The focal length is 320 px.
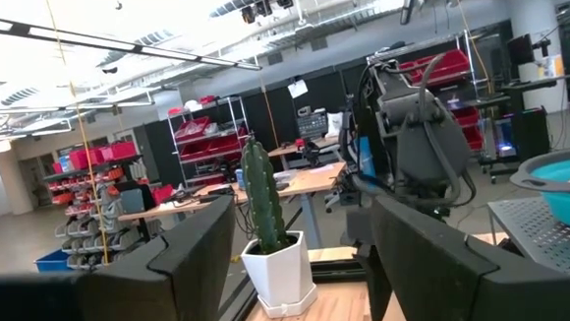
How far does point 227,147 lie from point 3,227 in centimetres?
386.5

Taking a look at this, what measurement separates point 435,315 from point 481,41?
486.6cm

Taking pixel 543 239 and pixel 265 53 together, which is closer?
pixel 543 239

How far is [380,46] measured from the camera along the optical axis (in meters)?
4.89

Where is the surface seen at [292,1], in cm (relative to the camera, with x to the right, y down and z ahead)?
(10.0, -219.8, 437.1)

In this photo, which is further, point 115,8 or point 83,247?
point 115,8

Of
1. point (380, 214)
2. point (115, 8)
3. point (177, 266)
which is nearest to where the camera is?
point (177, 266)

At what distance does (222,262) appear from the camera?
0.300ft

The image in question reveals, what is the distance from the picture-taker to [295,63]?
519.9cm

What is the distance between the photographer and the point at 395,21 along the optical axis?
4.86 metres

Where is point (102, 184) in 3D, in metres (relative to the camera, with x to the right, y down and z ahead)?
(-1.581, 0.209, 2.699)

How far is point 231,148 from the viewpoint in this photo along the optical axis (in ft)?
16.09

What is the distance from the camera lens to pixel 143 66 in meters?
5.11

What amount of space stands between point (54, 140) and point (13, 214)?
1411mm

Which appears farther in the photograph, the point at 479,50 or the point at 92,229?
the point at 479,50

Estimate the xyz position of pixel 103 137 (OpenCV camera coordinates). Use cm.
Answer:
(-310.7, -39.5, 532.7)

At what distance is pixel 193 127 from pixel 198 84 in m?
0.84

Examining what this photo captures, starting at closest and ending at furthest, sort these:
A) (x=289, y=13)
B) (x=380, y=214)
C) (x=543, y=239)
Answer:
(x=380, y=214), (x=543, y=239), (x=289, y=13)

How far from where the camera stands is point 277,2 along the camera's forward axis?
4.37 m

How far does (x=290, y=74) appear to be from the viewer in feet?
17.05

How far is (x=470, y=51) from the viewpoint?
12.692ft

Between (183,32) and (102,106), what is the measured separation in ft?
6.83

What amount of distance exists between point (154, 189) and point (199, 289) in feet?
9.22
